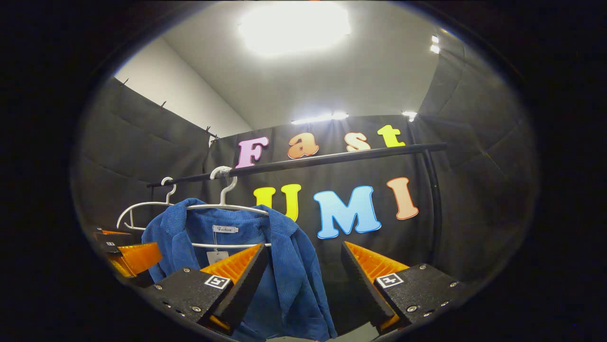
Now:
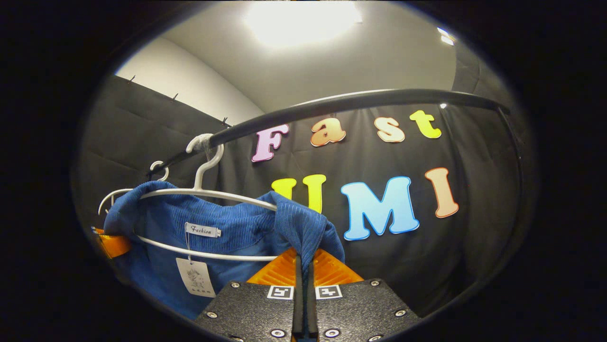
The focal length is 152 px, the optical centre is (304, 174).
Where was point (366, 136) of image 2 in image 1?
[337, 150]
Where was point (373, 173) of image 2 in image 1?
[342, 182]
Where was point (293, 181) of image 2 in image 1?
[272, 189]
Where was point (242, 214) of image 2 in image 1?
[249, 217]
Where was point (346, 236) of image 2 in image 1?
[319, 235]
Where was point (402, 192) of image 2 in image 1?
[365, 199]
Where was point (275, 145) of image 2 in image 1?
[256, 157]
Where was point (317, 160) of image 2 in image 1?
[294, 171]
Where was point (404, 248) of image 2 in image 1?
[370, 245]
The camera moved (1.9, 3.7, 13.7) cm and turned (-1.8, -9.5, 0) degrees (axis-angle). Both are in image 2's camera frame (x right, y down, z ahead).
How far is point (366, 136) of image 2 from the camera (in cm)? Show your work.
Same point in image 1: (337, 150)
Lens distortion: too large to triangulate
Estimated depth ~ 83.0 cm
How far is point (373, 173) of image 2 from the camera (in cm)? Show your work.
Same point in image 1: (342, 182)
Lens distortion: small
With the camera's turn undone = (342, 182) rotated by (1.8, 9.5, 0) degrees = (370, 178)
Parallax in y = 178 - 173 = 5 px, too small to triangulate
Estimated depth ~ 71.2 cm
